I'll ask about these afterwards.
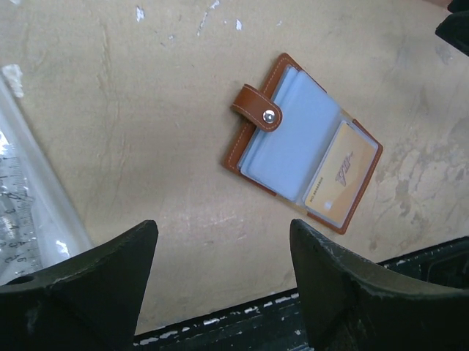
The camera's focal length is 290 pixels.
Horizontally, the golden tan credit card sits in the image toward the right.
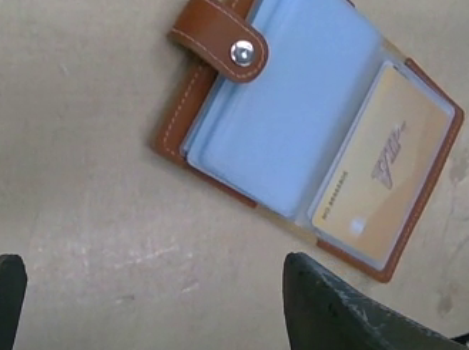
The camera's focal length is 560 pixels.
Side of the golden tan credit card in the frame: right.
